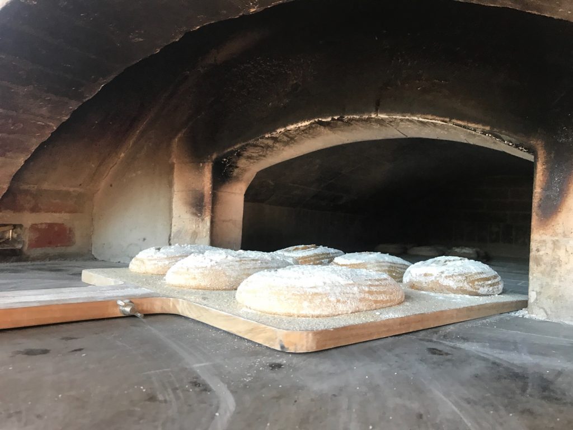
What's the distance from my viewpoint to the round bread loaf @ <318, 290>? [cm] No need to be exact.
92

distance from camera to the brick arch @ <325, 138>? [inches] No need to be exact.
59

